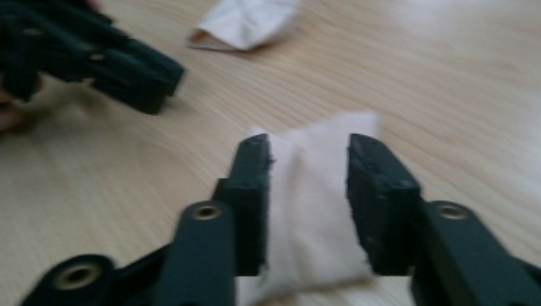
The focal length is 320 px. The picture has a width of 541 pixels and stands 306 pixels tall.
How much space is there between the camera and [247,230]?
0.253 ft

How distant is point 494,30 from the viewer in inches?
10.04

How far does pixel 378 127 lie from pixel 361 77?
51 mm

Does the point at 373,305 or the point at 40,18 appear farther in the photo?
the point at 40,18

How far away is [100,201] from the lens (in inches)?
7.38

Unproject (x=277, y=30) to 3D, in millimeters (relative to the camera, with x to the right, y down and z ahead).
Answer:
(6, -99, 259)

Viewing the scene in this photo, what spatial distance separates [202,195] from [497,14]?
29.1 cm

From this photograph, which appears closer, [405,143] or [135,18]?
[405,143]

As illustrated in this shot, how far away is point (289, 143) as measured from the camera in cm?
19.7

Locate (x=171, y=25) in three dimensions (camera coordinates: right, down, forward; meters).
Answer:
(-0.097, -0.126, 0.319)

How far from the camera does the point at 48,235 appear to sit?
17.7 centimetres

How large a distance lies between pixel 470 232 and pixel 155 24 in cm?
33.7

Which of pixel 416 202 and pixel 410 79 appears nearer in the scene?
pixel 416 202

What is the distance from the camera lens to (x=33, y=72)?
0.164m

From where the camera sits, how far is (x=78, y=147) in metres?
0.219

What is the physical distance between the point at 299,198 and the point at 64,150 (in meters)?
0.161

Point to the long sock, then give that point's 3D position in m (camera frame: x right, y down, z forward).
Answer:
[309,211], at (0.020, 0.029, 0.163)

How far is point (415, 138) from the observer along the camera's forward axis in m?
0.191
